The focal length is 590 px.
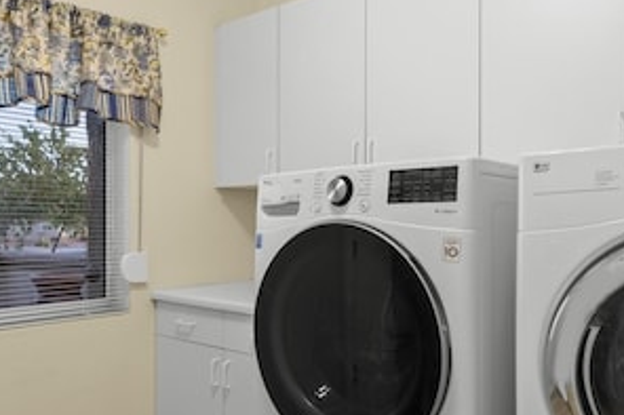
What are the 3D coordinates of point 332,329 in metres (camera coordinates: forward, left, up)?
(1.45, -0.05, -0.30)

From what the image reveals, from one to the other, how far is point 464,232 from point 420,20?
3.37ft

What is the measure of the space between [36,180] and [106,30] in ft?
2.06

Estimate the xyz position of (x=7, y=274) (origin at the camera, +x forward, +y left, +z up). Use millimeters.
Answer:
(2150, 1083, -246)

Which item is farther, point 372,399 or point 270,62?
point 270,62

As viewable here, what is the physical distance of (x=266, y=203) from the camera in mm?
1609

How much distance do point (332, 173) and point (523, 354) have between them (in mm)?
628

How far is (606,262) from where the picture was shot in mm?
1016

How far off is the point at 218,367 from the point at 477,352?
1.20 m

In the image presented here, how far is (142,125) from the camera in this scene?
8.02 ft

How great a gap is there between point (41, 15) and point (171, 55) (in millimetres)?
564

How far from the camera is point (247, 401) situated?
205cm

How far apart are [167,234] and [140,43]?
78 centimetres

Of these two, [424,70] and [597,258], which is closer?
[597,258]

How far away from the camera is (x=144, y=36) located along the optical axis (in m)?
2.46

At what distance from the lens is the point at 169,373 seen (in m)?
2.39

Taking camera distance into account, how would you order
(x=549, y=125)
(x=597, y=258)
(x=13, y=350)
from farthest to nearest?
(x=13, y=350), (x=549, y=125), (x=597, y=258)

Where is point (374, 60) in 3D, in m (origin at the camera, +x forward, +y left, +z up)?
(2.12, -0.22, 0.51)

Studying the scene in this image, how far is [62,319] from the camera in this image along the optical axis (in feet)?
7.33

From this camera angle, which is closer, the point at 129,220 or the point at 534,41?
the point at 534,41

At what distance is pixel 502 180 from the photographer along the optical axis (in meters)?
1.35

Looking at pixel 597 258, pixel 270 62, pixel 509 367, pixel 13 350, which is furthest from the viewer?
pixel 270 62

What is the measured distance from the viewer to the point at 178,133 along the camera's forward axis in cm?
262
